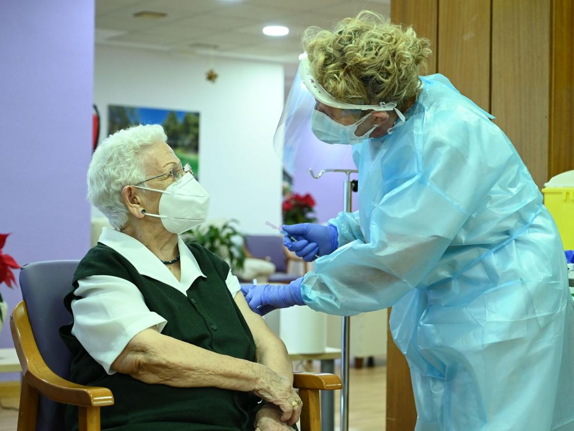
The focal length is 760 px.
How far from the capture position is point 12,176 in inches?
173

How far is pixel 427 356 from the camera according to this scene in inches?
74.7

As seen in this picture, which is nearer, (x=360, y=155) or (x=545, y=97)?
(x=360, y=155)

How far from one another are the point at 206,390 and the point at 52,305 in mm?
473

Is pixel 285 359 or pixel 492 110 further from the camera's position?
pixel 492 110

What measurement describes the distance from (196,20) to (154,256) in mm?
5479

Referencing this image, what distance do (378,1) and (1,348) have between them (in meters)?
3.90

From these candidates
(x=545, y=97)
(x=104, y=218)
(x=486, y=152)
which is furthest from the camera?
(x=104, y=218)

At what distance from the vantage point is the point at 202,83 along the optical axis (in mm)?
8783

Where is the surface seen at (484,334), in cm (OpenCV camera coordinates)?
(45, 27, 173)

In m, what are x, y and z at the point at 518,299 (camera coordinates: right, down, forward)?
(0.53, 0.19, 1.72)

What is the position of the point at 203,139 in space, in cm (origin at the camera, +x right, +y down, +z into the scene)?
(-97, -87, 873)

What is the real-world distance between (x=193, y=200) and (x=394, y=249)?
0.53 metres

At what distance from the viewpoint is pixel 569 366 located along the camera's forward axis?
1878mm

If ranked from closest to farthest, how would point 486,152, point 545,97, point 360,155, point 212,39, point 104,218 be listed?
point 486,152 < point 360,155 < point 545,97 < point 104,218 < point 212,39

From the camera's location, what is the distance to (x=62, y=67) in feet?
14.8

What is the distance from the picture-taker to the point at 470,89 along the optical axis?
271 centimetres

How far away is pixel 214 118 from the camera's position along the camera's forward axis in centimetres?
881

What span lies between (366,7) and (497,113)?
13.0 feet

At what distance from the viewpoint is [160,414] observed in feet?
5.49

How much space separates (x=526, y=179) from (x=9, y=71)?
344cm

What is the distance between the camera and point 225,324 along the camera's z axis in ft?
6.12

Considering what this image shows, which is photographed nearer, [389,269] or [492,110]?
[389,269]
